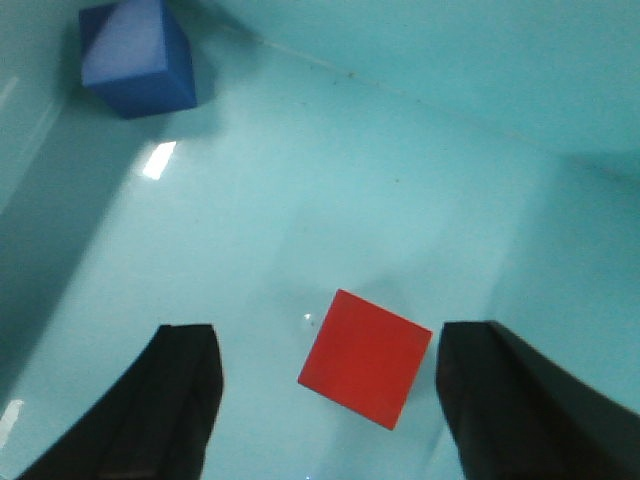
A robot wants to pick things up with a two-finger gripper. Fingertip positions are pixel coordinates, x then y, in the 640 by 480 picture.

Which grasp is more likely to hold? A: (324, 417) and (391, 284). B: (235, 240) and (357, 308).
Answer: A

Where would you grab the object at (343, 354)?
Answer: [[297, 319], [432, 384]]

